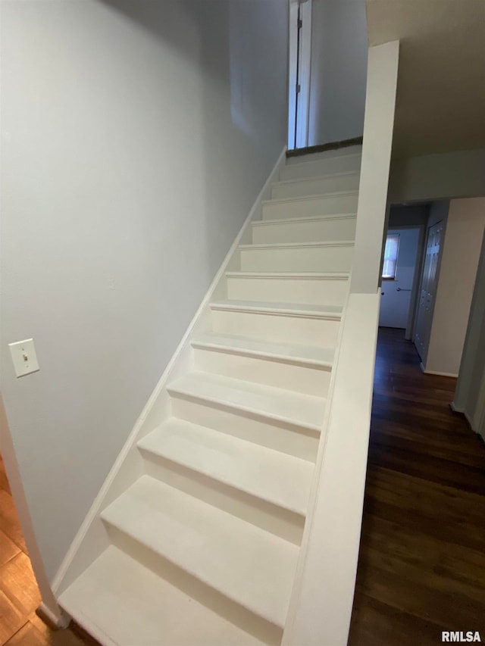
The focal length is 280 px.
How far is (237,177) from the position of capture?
85.0 inches

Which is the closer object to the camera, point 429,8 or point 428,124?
point 429,8

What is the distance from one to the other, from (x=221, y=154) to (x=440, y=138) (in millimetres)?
1615

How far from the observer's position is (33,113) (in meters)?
0.94

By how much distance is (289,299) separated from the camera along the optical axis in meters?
1.90

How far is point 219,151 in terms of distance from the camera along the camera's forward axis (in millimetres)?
1947

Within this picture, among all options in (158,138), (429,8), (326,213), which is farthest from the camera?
(326,213)

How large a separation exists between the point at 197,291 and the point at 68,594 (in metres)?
1.52

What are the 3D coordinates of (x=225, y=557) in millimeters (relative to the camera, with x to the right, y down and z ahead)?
(-65, 898, 1085)

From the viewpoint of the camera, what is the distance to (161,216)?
1503mm

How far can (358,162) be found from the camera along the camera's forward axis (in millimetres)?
2367

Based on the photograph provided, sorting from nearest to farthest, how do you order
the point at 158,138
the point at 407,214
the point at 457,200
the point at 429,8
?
the point at 429,8 → the point at 158,138 → the point at 457,200 → the point at 407,214

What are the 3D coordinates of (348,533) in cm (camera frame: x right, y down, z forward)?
(33, 64, 87)

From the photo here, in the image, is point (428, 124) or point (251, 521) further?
point (428, 124)

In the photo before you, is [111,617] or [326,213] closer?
[111,617]

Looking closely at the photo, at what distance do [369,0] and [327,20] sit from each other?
3618mm

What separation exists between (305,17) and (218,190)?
340cm

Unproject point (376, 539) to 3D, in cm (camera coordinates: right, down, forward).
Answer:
(72, 116, 152)

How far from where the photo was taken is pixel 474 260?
10.7 feet

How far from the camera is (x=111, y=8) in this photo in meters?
1.16

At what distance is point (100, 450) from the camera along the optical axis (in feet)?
4.16

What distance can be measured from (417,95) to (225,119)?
1.18 meters

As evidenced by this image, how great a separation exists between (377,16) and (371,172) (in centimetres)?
51
